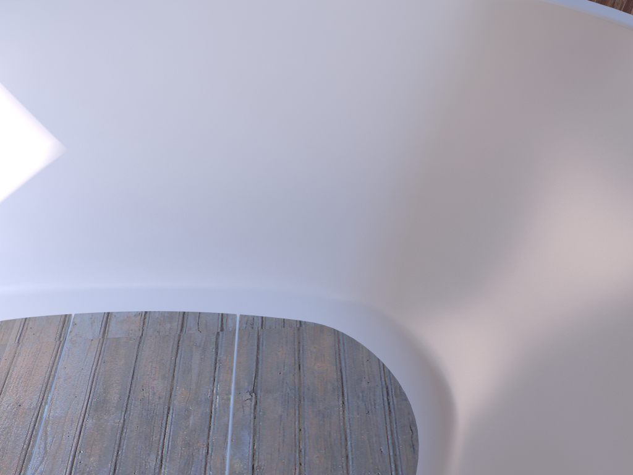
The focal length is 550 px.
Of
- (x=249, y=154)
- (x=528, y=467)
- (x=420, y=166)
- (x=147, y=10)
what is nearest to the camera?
(x=528, y=467)

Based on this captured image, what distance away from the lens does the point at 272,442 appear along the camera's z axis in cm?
107

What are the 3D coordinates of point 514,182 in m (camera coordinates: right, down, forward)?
(0.33, -0.09, 0.92)

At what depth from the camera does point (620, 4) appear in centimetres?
161

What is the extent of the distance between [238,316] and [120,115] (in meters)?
0.50

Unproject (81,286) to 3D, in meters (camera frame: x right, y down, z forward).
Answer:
(-0.55, 0.12, 1.29)

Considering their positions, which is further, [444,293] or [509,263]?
[444,293]

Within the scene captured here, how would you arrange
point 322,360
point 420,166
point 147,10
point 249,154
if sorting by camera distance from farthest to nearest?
point 322,360, point 249,154, point 420,166, point 147,10

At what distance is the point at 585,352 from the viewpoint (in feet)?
2.75

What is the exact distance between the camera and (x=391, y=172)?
3.43 ft

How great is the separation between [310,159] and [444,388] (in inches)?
20.5

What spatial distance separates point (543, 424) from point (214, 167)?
0.76 m

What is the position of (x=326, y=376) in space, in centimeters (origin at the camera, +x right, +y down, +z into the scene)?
(2, 29, 115)

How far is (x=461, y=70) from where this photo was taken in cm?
89

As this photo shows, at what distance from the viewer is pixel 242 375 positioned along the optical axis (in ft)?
3.80

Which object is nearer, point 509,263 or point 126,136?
point 509,263

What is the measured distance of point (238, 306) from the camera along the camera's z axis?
4.13 feet

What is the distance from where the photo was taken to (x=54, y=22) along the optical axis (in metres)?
0.94

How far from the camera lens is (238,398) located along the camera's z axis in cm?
113

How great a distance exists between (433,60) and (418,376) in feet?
2.01

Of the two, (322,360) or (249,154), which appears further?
(322,360)

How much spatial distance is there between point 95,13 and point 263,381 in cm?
76

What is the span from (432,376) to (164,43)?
0.81 meters
